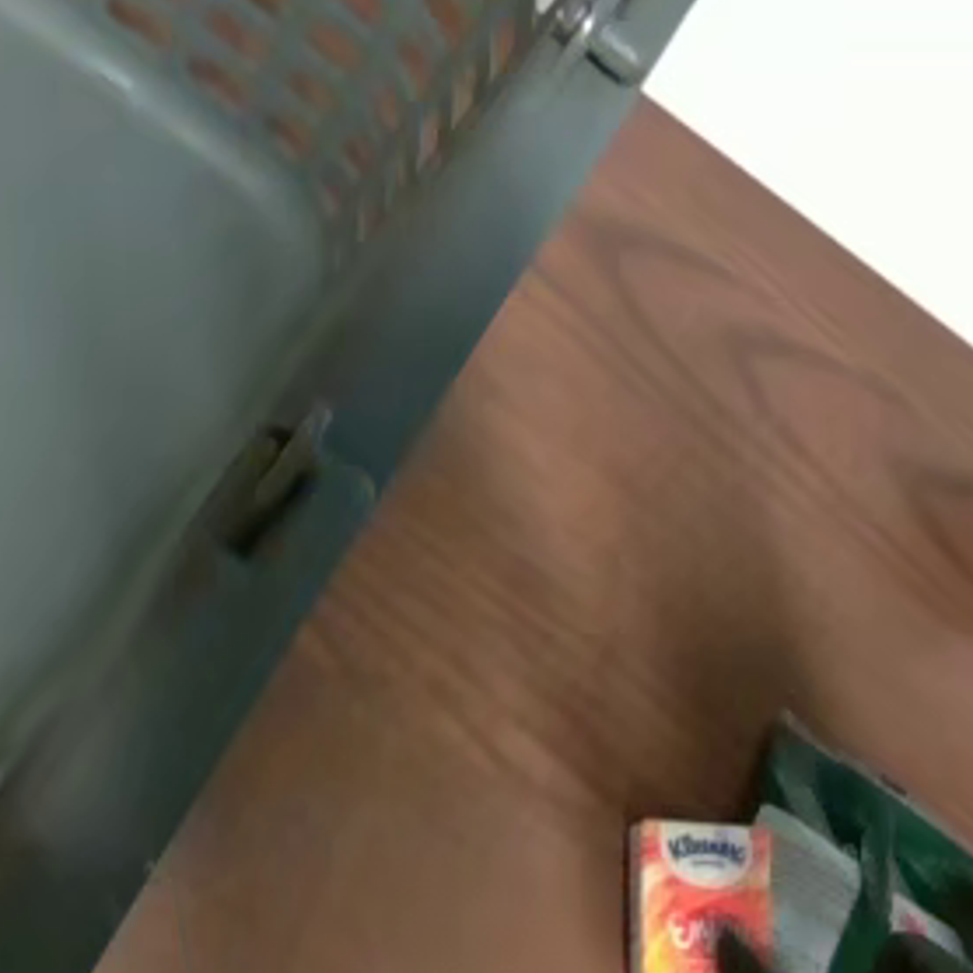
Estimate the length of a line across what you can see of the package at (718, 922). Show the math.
Physical size ≈ 5.2 cm
Edge pixels: (631, 922), (768, 922)
Size in the image = 768 - 631 = 137 px
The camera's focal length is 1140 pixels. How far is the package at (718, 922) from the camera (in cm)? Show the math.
Distance from the camera = focal length · physical size / size in the image = 1140 · 5.2 / 137 = 43.3 cm
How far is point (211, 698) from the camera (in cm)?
12.9
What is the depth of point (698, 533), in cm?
51.0
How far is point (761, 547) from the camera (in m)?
0.52
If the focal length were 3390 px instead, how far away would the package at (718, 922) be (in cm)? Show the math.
Distance from the camera = focal length · physical size / size in the image = 3390 · 5.2 / 137 = 128.7 cm
